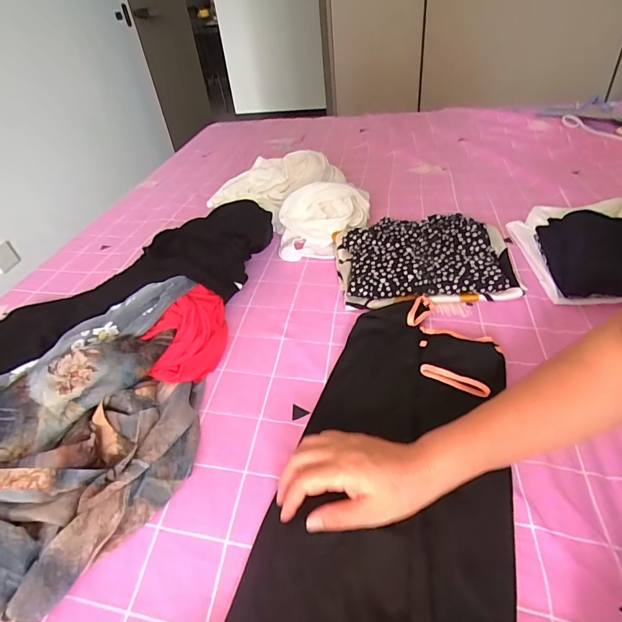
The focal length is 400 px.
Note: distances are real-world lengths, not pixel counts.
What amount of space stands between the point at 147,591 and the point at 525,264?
0.744 meters

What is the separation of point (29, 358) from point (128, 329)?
7.10 inches

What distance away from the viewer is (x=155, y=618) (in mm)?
378

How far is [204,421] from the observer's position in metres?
0.539

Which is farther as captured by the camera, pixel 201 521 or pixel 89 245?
pixel 89 245

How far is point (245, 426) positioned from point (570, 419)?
36.6 cm

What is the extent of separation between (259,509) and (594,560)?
33.9 centimetres

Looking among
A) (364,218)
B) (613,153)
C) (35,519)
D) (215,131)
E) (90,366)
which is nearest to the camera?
(35,519)

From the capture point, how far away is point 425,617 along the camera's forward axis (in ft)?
1.137

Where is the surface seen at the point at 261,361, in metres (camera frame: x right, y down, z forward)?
(-0.076, 0.078, 0.621)

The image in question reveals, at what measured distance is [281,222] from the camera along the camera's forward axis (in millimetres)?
877

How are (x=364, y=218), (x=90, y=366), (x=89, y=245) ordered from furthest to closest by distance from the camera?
(x=89, y=245) > (x=364, y=218) > (x=90, y=366)

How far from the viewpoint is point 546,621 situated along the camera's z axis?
36.5cm

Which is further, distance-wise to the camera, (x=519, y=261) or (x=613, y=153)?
(x=613, y=153)

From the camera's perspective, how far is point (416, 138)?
4.614 ft

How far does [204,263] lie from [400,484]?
49.0 centimetres

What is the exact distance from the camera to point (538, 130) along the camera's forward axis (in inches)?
51.37

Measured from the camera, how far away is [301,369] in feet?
1.978

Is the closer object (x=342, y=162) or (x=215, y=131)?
(x=342, y=162)

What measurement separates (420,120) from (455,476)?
1.510m

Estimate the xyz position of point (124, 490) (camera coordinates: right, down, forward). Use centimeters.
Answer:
(-20.9, 20.1, 45.1)

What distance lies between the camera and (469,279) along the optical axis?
66.8 cm

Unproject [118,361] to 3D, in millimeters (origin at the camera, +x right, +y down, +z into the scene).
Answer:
(-253, 67, 530)
